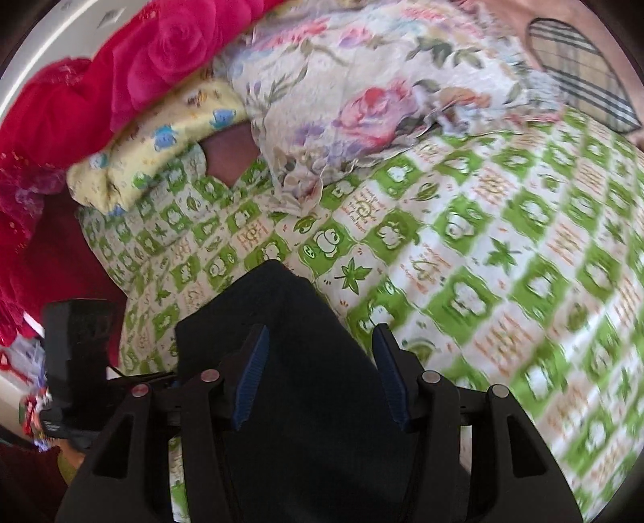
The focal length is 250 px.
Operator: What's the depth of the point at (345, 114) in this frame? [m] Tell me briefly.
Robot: Roughly 0.21 meters.
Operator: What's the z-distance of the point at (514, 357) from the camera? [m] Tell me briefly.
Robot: Roughly 0.11 meters.
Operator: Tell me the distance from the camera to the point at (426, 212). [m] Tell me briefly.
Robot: The camera is 0.18 meters from the point at (426, 212).
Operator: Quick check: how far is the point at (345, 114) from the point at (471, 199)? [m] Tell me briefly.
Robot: Somewhere around 0.14 meters.
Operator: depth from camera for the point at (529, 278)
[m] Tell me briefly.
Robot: 0.12 meters.
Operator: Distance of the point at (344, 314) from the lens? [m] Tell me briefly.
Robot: 0.18 meters, roughly.
